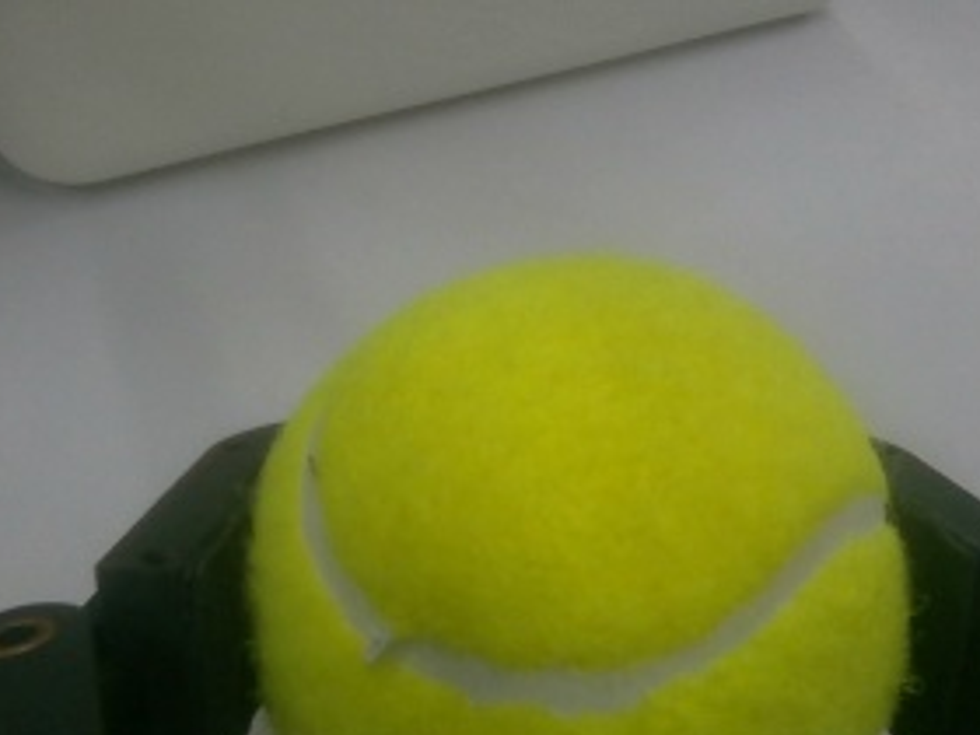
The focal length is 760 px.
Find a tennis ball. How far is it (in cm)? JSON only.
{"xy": [579, 568], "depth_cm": 6.3}
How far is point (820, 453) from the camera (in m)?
0.070
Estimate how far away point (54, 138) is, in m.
0.167
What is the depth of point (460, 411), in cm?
6.8
